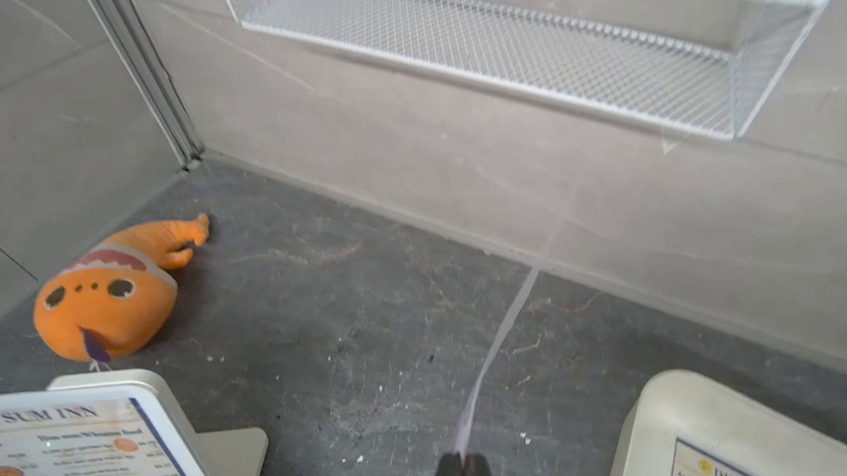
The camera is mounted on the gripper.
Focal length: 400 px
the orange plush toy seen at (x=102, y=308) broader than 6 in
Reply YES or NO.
NO
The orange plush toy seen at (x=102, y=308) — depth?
40.5 cm
